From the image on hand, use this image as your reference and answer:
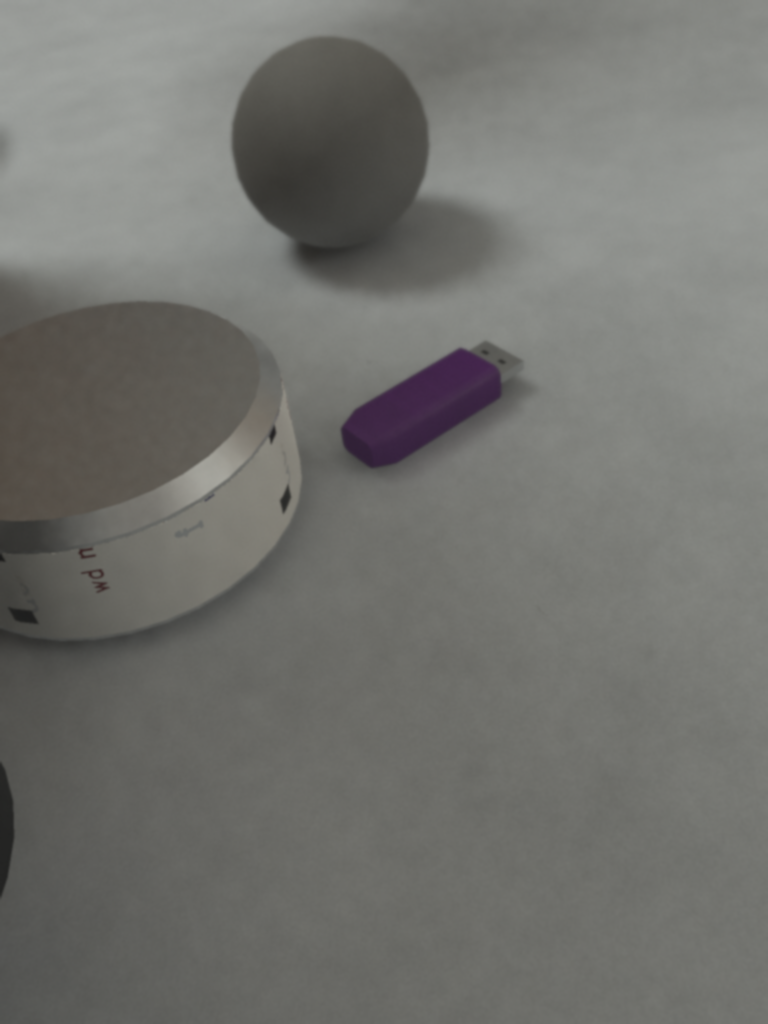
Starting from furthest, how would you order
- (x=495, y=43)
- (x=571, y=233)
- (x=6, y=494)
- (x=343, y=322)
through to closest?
1. (x=495, y=43)
2. (x=571, y=233)
3. (x=343, y=322)
4. (x=6, y=494)

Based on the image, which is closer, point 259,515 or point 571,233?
point 259,515

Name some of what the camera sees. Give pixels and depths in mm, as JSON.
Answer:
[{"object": "ball", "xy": [330, 141], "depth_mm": 279}]

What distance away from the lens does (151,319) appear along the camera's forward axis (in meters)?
0.236

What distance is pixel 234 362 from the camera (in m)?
0.219

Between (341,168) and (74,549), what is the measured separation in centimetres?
14.8

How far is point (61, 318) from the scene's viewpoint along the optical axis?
0.241 metres

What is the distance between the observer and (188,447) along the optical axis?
7.83 inches

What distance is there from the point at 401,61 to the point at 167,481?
12.48 inches

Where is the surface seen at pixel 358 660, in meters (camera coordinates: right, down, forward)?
(-0.005, 0.030, 0.200)

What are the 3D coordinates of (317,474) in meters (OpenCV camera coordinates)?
(-0.016, -0.009, 0.243)

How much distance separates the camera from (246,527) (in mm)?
208

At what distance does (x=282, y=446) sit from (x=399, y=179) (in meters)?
0.117

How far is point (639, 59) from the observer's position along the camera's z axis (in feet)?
1.350

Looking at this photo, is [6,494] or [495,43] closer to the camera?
[6,494]

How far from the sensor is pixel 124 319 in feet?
0.778

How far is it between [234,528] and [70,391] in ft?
0.164

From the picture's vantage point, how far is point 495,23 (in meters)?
0.461
